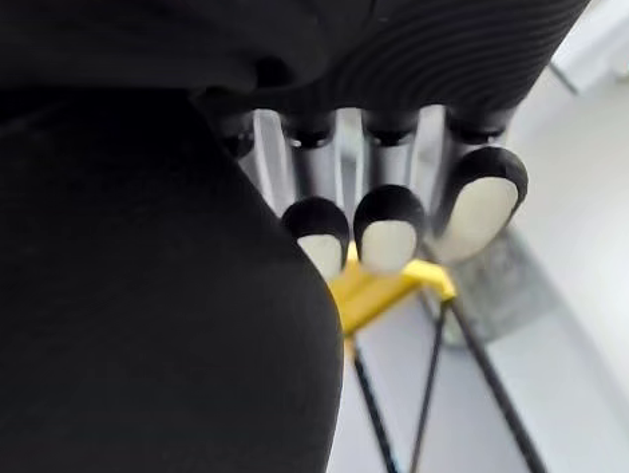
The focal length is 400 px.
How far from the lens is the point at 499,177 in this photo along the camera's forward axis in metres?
0.118

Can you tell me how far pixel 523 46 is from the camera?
78 millimetres

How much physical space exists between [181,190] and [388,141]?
66 mm

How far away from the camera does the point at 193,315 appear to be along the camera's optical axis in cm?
6.7

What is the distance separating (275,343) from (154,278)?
0.026m

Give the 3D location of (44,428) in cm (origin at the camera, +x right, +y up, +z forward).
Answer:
(-3.5, -2.5, 5.2)

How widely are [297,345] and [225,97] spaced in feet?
0.179

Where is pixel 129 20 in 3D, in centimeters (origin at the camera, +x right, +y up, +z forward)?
(-2.3, 2.6, 5.3)

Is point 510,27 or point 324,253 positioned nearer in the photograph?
point 510,27

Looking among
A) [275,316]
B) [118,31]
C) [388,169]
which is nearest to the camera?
[118,31]

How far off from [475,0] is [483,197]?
0.216 ft

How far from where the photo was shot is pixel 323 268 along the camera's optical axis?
0.422 feet

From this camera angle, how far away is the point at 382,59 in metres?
0.078

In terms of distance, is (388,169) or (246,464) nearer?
(246,464)

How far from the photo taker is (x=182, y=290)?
0.219 feet

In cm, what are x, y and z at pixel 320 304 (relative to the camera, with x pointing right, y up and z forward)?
(0.1, -1.5, 8.8)

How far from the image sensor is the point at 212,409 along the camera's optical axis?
0.066m

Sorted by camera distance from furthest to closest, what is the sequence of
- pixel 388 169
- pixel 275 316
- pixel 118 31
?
pixel 388 169, pixel 275 316, pixel 118 31

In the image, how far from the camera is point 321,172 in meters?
0.122

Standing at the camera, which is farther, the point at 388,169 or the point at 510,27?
the point at 388,169

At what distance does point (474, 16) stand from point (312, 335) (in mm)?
65

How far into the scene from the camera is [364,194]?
0.131m

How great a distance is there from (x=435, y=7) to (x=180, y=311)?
0.064 m
